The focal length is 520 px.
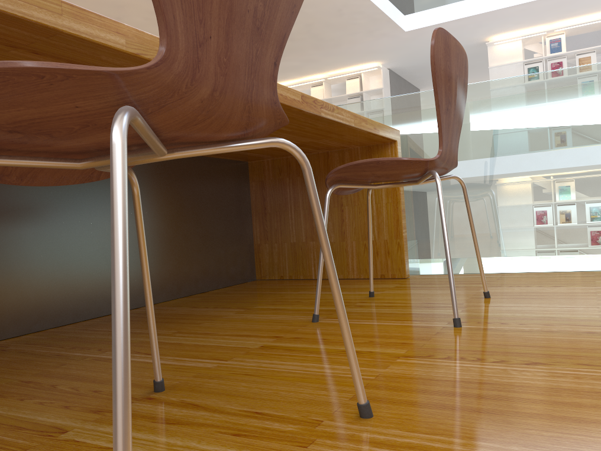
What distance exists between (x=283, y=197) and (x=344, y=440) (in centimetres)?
181

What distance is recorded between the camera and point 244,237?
7.89ft

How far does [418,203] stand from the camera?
2211mm

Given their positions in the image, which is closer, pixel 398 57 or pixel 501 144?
pixel 501 144

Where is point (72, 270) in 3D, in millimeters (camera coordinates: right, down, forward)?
(-693, 136, 1594)

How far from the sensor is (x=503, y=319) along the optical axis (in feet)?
4.02

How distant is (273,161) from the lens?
2399 millimetres

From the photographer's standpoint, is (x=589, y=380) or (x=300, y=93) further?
(x=300, y=93)

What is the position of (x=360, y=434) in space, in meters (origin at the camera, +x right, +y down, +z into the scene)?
(0.07, 0.25, 0.63)

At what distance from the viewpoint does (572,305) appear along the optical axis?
133cm

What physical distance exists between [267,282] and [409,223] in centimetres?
68

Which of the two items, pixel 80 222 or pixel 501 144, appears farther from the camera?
pixel 501 144

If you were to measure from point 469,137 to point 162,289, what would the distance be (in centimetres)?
134

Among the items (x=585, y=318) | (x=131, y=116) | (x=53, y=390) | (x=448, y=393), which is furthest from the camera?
(x=585, y=318)

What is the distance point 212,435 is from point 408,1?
24.8ft

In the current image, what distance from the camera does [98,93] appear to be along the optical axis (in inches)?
16.6

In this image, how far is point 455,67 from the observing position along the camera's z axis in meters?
1.31

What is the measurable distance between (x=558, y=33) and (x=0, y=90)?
8.36 m

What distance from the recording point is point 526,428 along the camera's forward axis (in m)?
0.61

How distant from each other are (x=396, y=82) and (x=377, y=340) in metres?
8.66

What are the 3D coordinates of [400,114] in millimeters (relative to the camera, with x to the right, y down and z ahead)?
(426, -471, 2227)

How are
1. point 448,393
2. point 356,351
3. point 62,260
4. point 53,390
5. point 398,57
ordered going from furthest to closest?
point 398,57 → point 62,260 → point 356,351 → point 53,390 → point 448,393

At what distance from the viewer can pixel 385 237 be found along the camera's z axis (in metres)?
2.16
